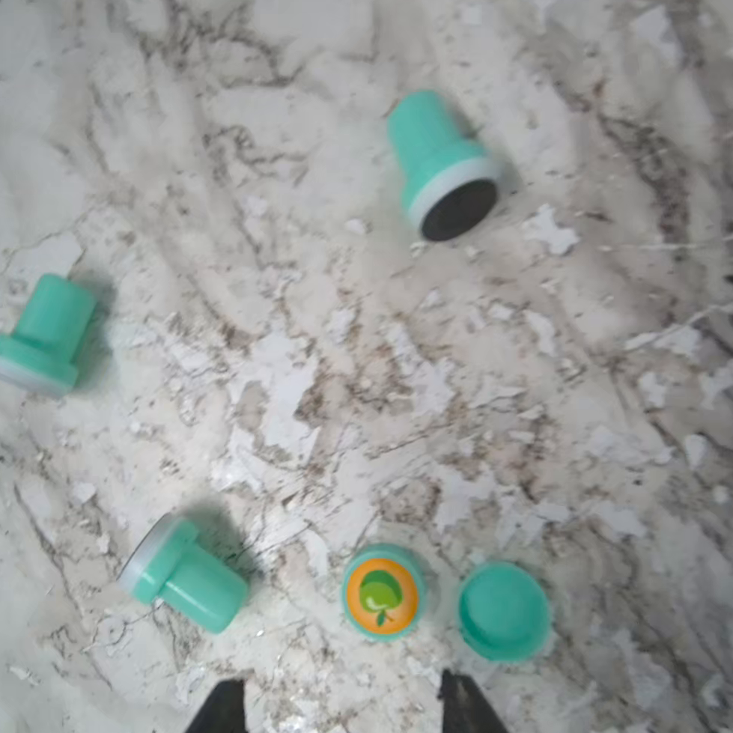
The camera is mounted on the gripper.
Could a parallel gripper set to 4 cm close around the round teal cap seen at (502, 597)? True or false?
True
Could a parallel gripper set to 5 cm close around the small teal plastic cylinder seen at (203, 588)? True or false?
True
How far away from the viewer does the round teal cap seen at (502, 597) sit? (in cm) Round it. Just the number.
15
How far do you reckon the round teal cap seen at (502, 597) is from the small teal plastic cylinder seen at (203, 588)? (in cm) Round it. Just the number.
9
What's the depth to the small teal plastic cylinder seen at (203, 588)? (in cm) Round it. Just the number.
15
